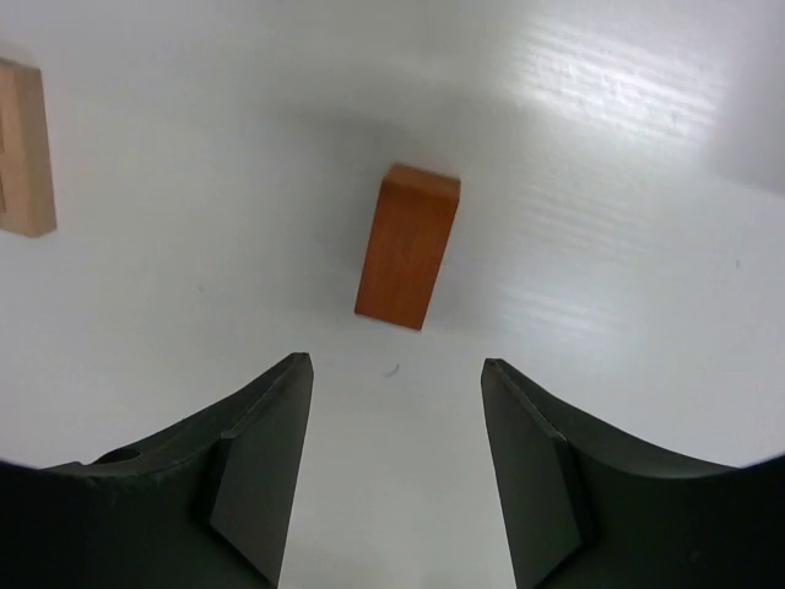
Measure the sideways offset of the reddish-brown cube @ (418,199) from the jaws.
Around 1.0 centimetres right.
What forward distance along the gripper's axis separates the fingertips from the reddish-brown cube @ (418,199)?
It's 6.0 centimetres.
